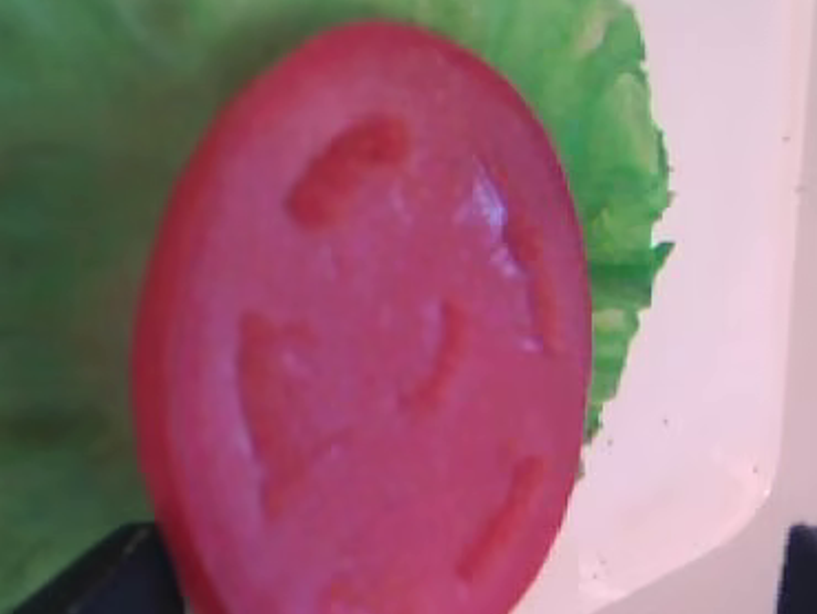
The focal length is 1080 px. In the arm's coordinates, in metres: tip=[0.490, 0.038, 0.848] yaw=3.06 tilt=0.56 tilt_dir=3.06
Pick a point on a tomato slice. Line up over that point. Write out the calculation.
Tomato slice: pixel (363, 343)
Spot straight below the gripper: (443, 530)
Error right in the image ~ -0.008 m
Error up in the image ~ 0.024 m
Image right, in the arm's axes = (cos(yaw), sin(yaw)) = (cos(3.06), sin(3.06)) = (-0.997, 0.082)
Image up, in the arm's axes = (-sin(yaw), cos(yaw)) = (-0.082, -0.997)
Move = error right * image right + error up * image up = -0.008 * (-0.997, 0.082) + 0.024 * (-0.082, -0.997) = (0.006, -0.025) m
Target = tip + move = (0.490, 0.038) + (0.006, -0.025) = (0.496, 0.013) m
Length of the move = sqrt(0.006**2 + (-0.025)**2) = 0.026 m
Lined up before moving (within 0.02 m)? 0.026 >= 0.02, so no
